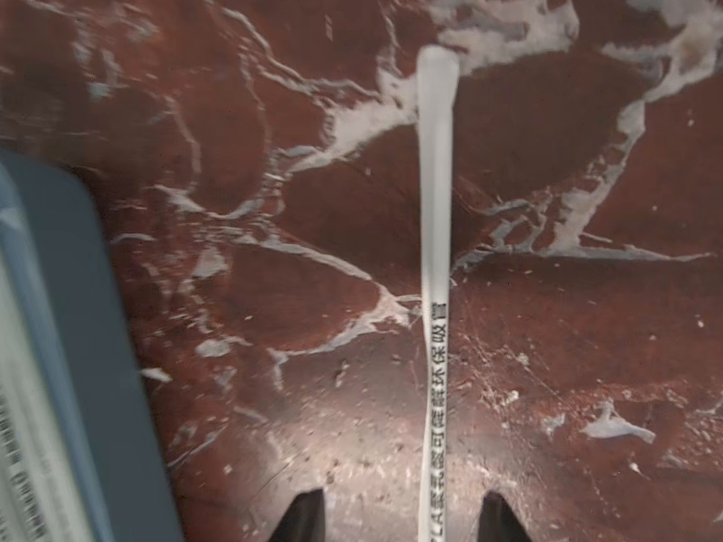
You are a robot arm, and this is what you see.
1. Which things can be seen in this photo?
There is a thin white wrapped straw with dark printing, part of a blue-grey object with a pale printed panel, and two dark gripper tips, all over a reddish-brown veined surface.
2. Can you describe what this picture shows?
A close view from above shows a slender white paper-like wrapper with Chinese printing lying on a glossy red-brown marble-look surface, with a blue-grey object at the left and dark gripper tips at the bottom.
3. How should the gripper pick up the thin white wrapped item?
Close the fingers gently across its narrow width, since it is slim and could be crushed or bent by a hard squeeze.
4. How far does the hand need to go straight ahead to be even with the blue-grey storage box @ column 95, row 311 in m? Digits only.
0.08
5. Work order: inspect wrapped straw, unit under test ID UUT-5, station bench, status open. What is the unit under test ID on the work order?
The unit under test ID is UUT-5.
6. To grab the blue-grey storage box @ column 95, row 311, do I steer left or right?
left
